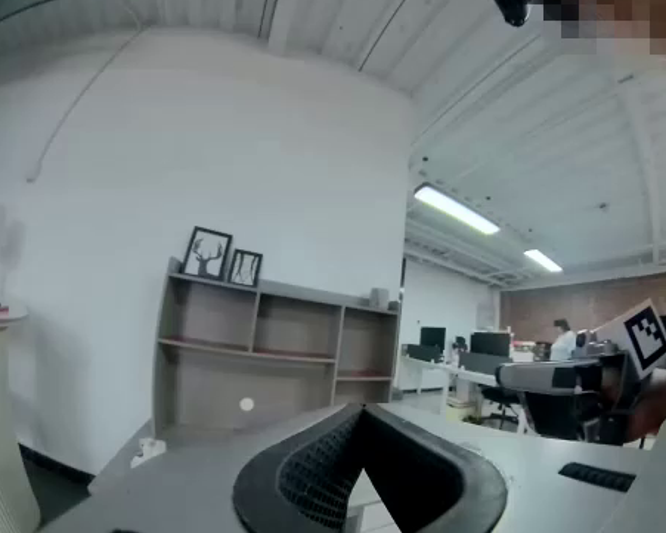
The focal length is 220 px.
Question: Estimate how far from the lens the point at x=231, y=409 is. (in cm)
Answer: 72.9 cm.

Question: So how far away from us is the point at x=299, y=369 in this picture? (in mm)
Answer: 846 mm.

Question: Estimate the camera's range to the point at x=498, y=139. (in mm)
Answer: 1559 mm.

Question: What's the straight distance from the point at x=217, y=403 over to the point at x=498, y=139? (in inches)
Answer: 104.3 in.

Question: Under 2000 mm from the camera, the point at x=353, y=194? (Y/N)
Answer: Y.

